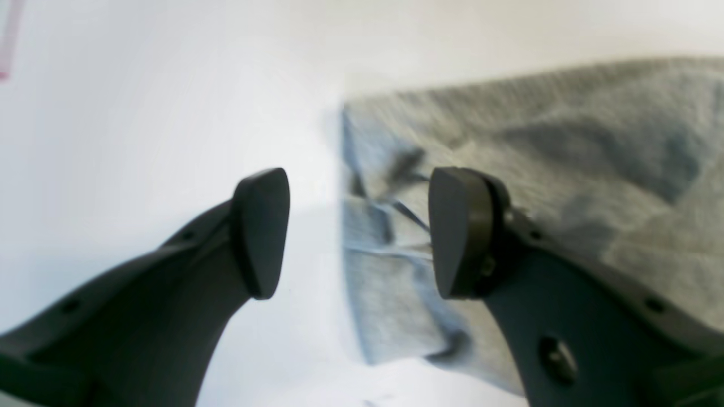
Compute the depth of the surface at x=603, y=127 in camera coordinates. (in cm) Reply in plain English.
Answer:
The depth is 15.6 cm.
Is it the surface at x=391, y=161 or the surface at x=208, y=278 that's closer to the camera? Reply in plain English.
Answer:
The surface at x=208, y=278 is closer to the camera.
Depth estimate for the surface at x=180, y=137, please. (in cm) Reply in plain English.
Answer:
Looks like 21.6 cm.
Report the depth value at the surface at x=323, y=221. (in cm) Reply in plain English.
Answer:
19.1 cm from the camera.
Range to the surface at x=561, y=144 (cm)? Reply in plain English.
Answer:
Looks like 16.4 cm.
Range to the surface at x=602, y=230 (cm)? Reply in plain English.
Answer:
Depth: 15.6 cm.
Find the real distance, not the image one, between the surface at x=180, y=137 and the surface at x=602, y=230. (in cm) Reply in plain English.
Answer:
About 26.6 cm.
